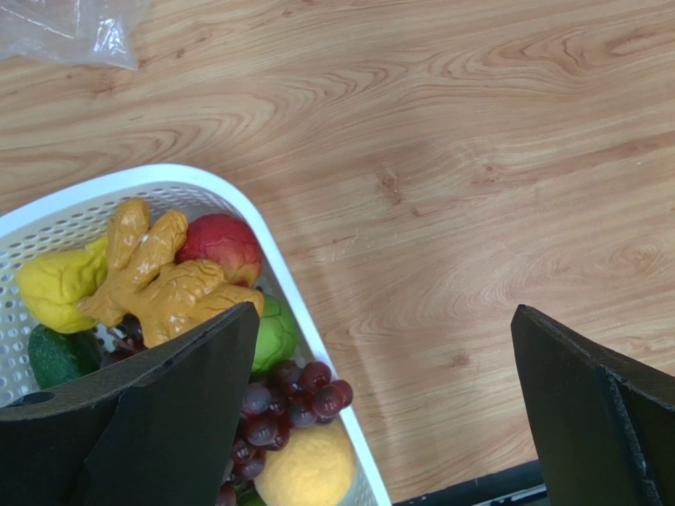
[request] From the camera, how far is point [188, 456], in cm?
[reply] Estimated at 10.2 cm.
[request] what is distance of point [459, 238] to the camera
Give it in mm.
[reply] Roughly 406 mm.
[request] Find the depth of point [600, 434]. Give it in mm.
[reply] Around 82 mm.
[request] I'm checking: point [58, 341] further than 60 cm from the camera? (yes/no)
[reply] no
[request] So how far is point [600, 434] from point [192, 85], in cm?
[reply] That's roughly 40.4 cm.
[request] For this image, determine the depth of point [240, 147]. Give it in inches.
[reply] The depth is 15.9 in.
